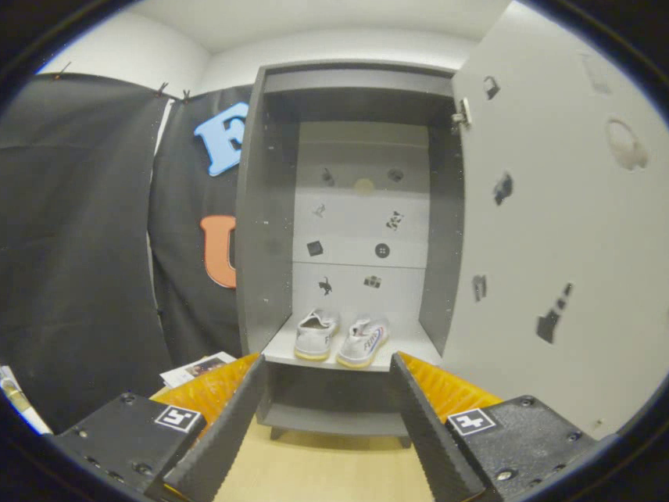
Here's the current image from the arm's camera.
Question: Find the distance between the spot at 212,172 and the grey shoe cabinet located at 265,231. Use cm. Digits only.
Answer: 61.7

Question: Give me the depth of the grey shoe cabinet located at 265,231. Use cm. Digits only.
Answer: 48.0

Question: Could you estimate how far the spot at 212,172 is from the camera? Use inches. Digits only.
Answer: 34.4

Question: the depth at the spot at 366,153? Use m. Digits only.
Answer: 0.628

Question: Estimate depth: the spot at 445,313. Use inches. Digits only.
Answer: 18.2

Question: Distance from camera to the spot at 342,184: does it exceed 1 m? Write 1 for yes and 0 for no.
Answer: 0

